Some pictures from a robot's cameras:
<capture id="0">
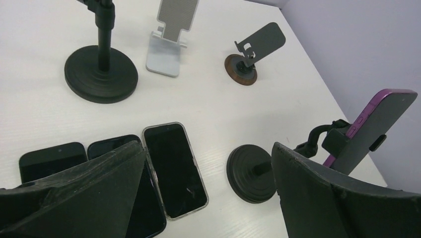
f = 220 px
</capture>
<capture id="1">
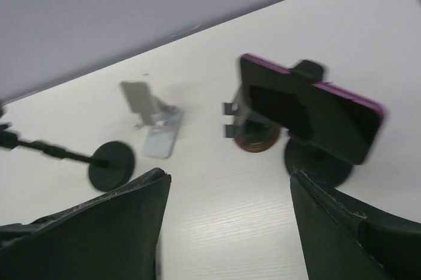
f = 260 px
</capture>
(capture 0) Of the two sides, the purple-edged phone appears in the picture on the right.
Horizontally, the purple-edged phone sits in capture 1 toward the right.
